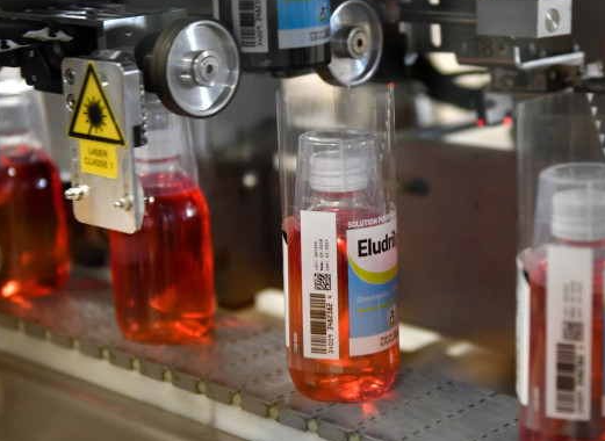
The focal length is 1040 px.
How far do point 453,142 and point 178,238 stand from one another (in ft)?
1.05

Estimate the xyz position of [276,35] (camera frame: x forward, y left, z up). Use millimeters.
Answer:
(802, 20, 143)

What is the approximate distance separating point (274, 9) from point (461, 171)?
0.36 meters

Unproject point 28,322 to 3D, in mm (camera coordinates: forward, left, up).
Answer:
(1032, 268, -99)

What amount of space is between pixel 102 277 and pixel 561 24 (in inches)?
22.8

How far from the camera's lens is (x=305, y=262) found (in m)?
0.78

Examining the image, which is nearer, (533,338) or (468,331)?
(533,338)

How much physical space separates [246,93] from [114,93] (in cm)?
43

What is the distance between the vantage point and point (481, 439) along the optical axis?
757 millimetres

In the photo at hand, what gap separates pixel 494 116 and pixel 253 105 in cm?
28

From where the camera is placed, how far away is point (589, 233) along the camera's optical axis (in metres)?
0.66

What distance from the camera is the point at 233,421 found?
0.87 metres

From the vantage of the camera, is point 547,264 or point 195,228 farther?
point 195,228

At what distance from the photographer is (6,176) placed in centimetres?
107

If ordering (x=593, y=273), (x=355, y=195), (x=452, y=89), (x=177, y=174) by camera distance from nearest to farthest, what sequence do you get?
(x=593, y=273), (x=355, y=195), (x=177, y=174), (x=452, y=89)

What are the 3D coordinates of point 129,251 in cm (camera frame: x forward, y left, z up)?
(95, 16, -3)

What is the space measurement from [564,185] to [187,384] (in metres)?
0.38

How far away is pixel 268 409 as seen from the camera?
827 millimetres

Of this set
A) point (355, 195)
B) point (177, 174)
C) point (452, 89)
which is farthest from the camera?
point (452, 89)

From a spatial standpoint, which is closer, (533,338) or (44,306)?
(533,338)

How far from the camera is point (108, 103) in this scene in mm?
759

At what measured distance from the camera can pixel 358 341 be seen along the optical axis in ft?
2.60

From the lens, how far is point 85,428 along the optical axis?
95cm
